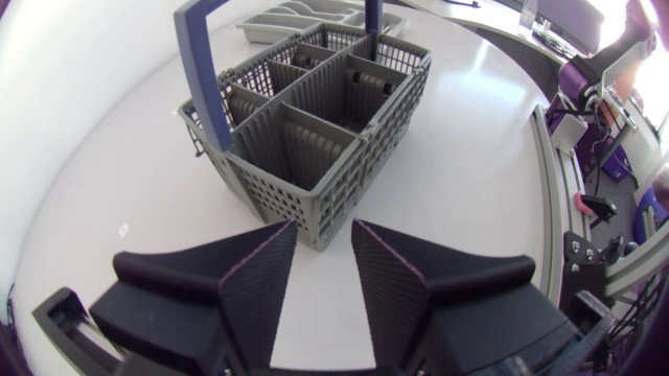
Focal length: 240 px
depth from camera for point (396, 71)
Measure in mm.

I'd estimate 206 millimeters.

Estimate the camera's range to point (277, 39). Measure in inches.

18.4 inches, roughly.

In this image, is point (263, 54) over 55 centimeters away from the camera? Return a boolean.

false

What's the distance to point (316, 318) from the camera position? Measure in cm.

About 18.1 centimeters from the camera.

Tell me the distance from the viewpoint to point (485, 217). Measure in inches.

About 9.0 inches.

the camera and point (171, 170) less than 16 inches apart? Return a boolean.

true

